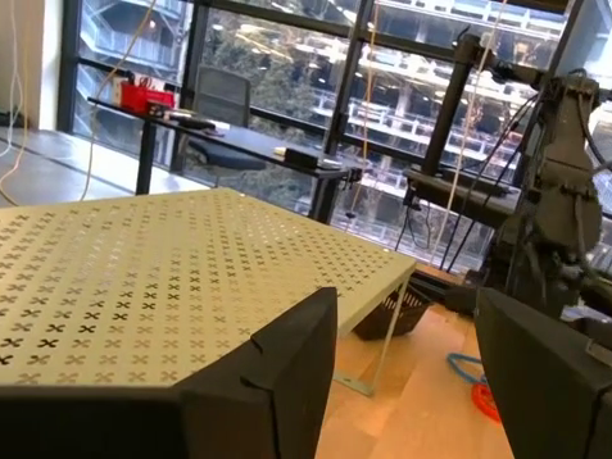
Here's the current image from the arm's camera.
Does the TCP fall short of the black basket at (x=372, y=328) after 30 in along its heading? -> No
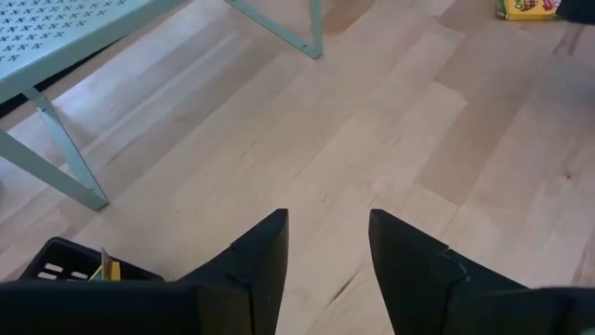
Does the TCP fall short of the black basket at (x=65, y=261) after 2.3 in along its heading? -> Yes
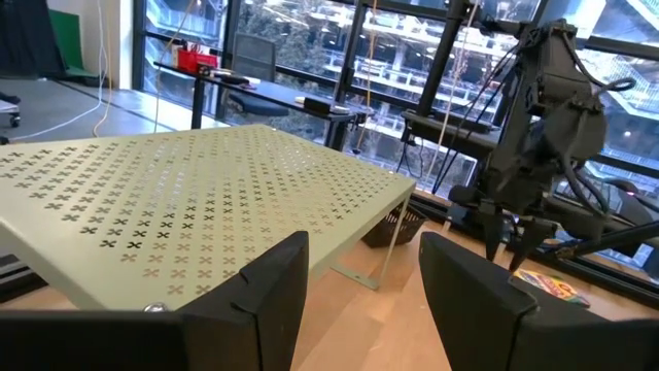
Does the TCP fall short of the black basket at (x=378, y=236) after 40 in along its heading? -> No
